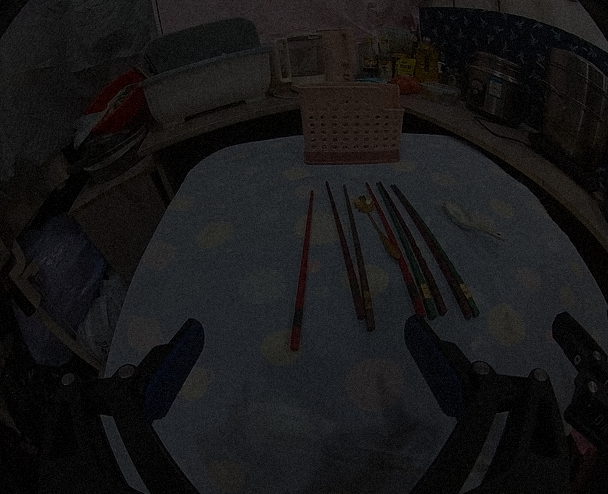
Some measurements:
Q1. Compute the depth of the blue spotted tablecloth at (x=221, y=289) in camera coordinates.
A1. Approx. 24.4 cm.

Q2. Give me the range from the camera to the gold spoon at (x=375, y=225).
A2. Approx. 29.9 cm.

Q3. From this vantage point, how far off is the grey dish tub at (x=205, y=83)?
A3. Approx. 53.6 cm.

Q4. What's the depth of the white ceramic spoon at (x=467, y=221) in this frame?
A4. Approx. 28.8 cm.

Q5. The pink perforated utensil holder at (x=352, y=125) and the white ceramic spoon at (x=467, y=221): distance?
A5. Approx. 24.2 cm.

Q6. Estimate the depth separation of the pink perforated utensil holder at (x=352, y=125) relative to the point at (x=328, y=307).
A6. Approx. 15.5 cm.

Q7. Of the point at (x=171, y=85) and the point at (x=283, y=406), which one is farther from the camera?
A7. The point at (x=171, y=85).

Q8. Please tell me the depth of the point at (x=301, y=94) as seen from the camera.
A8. Approx. 34.5 cm.

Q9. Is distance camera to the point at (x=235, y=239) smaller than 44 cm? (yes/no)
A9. Yes.

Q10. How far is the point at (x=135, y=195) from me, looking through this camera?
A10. Approx. 60.1 cm.

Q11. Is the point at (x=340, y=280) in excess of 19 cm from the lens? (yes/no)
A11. Yes.

